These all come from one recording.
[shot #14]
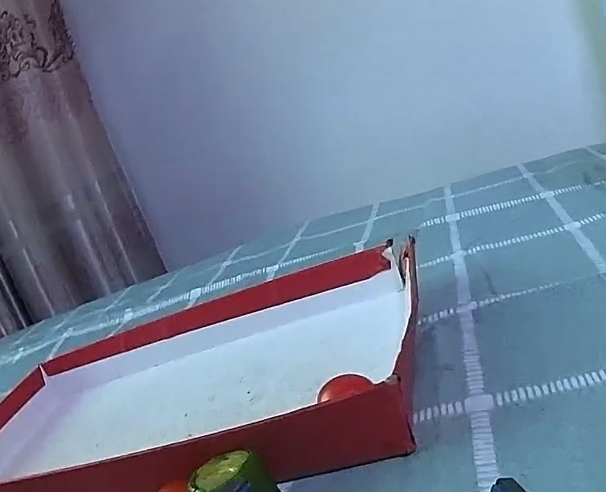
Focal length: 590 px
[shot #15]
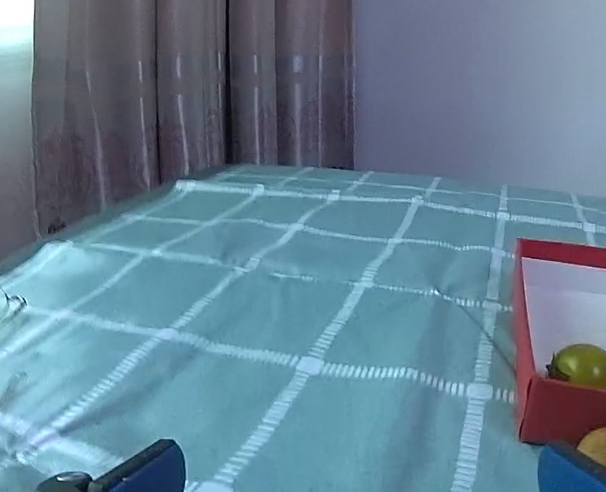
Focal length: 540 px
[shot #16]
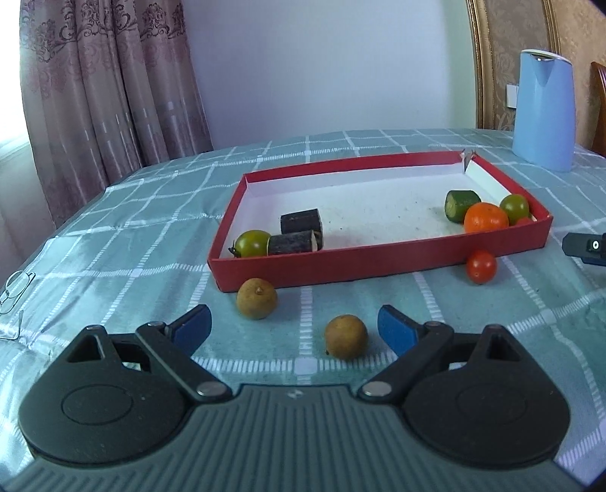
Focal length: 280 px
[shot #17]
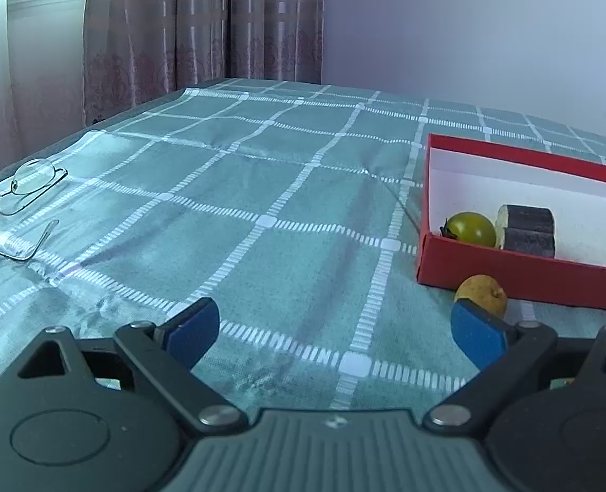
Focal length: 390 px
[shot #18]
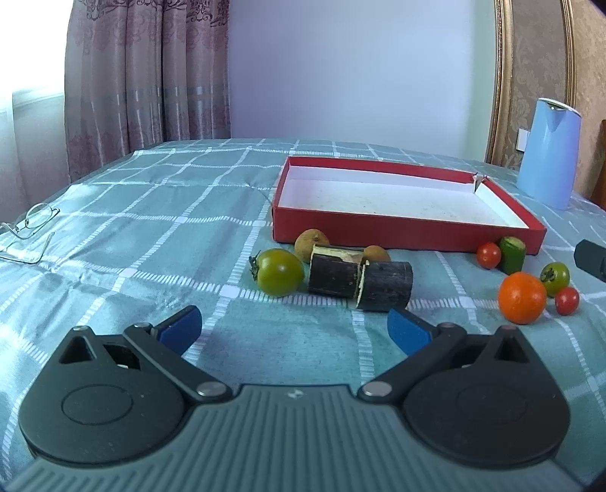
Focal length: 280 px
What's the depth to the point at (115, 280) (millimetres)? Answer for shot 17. about 213mm
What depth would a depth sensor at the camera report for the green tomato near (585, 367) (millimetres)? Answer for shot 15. about 208mm
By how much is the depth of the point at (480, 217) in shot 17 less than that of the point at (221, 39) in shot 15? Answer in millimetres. 800mm
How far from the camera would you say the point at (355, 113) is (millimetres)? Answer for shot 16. about 1065mm
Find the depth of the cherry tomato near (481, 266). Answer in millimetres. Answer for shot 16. about 177mm
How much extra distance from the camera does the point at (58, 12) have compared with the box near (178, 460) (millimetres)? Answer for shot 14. about 1171mm
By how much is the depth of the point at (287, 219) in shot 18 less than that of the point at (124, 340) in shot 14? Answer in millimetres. 217mm
